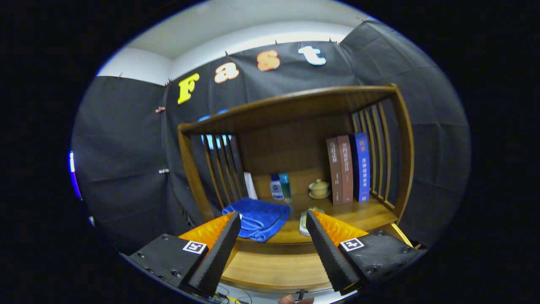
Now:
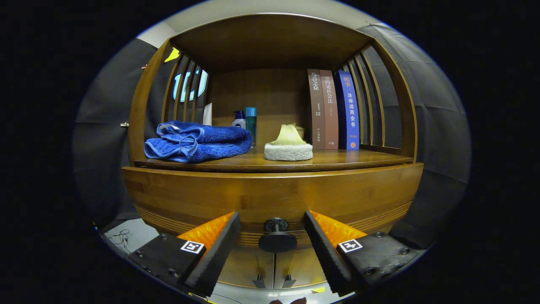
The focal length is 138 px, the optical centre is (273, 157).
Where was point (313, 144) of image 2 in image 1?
[334, 203]
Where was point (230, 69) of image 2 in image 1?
[253, 129]
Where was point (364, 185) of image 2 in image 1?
hidden
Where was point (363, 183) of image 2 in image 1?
hidden
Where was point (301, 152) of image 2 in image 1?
hidden
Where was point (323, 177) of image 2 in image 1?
hidden
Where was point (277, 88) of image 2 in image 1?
[301, 145]
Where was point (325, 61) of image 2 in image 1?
[340, 111]
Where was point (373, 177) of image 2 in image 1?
hidden
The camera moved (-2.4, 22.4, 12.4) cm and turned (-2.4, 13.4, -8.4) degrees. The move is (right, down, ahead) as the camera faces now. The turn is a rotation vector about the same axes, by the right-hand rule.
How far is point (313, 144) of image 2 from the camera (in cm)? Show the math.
Match in image 1: (334, 203)
Lens distortion: too large to triangulate
Estimated depth ~ 34.7 cm
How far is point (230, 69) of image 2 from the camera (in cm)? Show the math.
Match in image 1: (253, 129)
Lens distortion: too large to triangulate
Estimated depth ~ 43.3 cm
